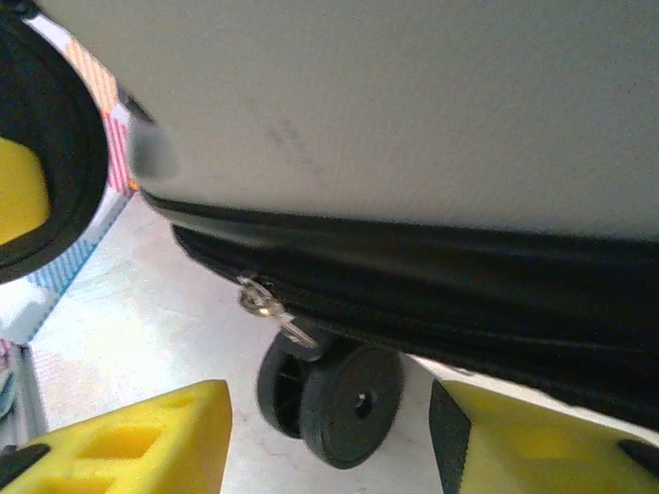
Operator: Estimate the camera's range to the spot at (75, 125).
Robot: about 0.082 meters
Operator: In three-dimensional space, how far apart are the spot at (257, 422) and the spot at (75, 125)?
Robot: about 0.207 meters
Operator: The spot at (200, 297) — depth?
Robot: about 0.345 meters
Operator: Looking at this photo, what's the depth of the spot at (103, 452)?
Robot: about 0.068 meters
